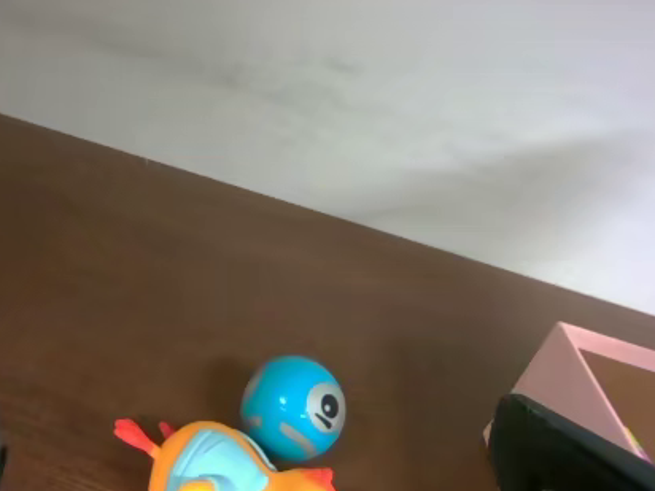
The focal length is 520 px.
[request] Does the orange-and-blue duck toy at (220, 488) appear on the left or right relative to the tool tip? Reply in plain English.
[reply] To center on the orange-and-blue duck toy at (220, 488), the arm must translate left.
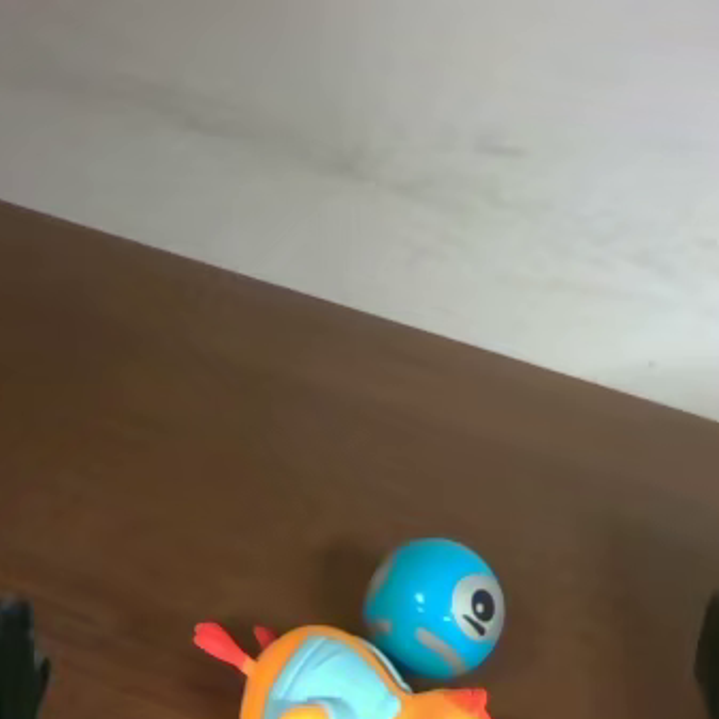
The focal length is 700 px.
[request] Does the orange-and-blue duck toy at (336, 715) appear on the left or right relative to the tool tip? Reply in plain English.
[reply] To center on the orange-and-blue duck toy at (336, 715), the arm must translate left.
